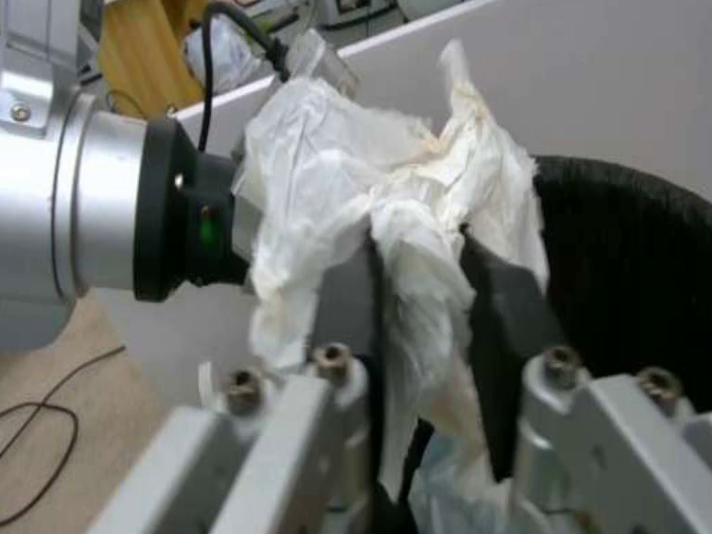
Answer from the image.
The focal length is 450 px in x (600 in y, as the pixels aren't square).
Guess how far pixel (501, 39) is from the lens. 56.3 centimetres
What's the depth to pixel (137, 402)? 95.5 centimetres
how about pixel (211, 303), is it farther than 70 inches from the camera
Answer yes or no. no
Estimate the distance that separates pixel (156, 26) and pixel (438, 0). 146.4 centimetres
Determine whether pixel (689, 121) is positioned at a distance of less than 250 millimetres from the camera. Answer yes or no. no
